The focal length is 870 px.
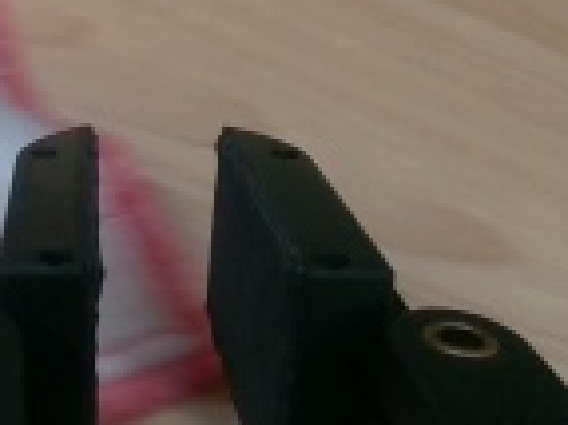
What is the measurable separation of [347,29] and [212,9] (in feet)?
0.094

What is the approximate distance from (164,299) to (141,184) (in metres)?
0.023

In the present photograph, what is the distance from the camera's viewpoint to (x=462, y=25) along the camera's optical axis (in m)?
0.197

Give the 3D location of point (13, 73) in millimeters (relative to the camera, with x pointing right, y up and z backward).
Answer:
(-54, 28, -166)

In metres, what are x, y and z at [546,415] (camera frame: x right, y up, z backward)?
(0.018, -0.014, -0.069)

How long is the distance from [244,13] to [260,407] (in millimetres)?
115

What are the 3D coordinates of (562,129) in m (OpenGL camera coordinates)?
(0.053, 0.017, -0.190)

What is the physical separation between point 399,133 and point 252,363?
0.098 meters

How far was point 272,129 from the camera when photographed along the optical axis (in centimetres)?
17.4

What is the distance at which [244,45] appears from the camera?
0.182m

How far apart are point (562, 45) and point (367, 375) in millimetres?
138

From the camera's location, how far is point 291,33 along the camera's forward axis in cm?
18.6

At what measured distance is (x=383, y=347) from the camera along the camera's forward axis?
79 mm

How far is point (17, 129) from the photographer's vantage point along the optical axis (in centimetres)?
16.1

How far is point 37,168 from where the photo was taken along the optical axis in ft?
0.301

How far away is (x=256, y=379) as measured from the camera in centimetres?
8.9

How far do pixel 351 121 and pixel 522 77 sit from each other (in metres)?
0.039

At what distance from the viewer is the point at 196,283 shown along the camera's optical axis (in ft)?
0.510
